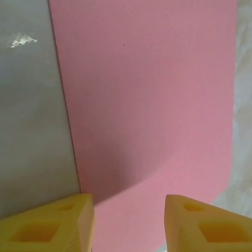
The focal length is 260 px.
How much approach distance remains between the fingertips and the paper at pixel (145, 82)? 2.5 centimeters
For the fingers to point straight at the paper at pixel (145, 82), how much horizontal and vertical travel is needed? 0.6 centimeters right, 3.8 centimeters up
